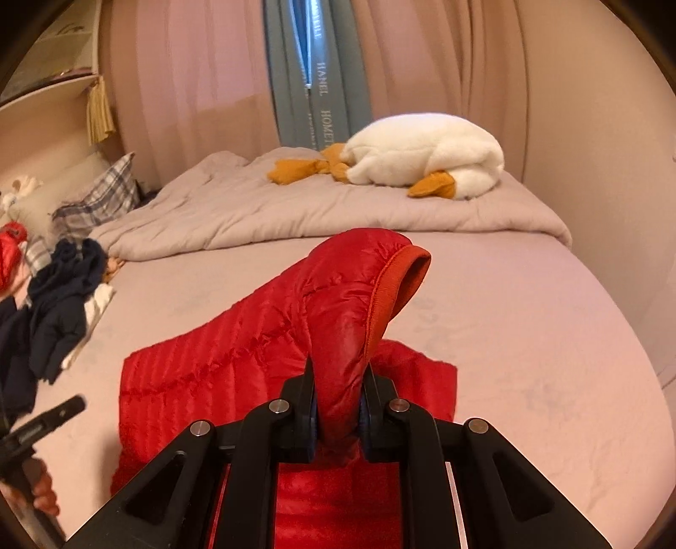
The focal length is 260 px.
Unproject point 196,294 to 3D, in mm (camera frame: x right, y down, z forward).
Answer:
(-298, 9, 502)

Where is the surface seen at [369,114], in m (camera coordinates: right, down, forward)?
(0.151, -0.816, 1.004)

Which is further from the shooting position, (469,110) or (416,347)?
(469,110)

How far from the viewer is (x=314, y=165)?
0.852m

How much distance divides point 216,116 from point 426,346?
54.90 inches

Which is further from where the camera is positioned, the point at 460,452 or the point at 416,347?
the point at 416,347

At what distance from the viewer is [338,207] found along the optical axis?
60.8 centimetres

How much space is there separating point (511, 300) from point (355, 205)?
41.0cm

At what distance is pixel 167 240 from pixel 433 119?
2.703 ft

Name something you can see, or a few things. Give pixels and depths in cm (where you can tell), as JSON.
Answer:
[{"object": "folded beige duvet", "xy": [253, 211], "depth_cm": 64.8}, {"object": "orange-lined cuff", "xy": [400, 274]}, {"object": "plaid pillow", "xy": [102, 199]}]

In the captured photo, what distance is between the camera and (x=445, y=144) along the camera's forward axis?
0.536 metres

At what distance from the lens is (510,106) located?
33.00 inches

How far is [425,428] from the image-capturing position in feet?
0.211

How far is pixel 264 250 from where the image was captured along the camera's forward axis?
0.600m

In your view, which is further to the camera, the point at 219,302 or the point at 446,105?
the point at 446,105

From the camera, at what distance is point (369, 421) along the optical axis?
7.2 centimetres

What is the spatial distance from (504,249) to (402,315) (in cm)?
32.8

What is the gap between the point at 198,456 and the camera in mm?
52
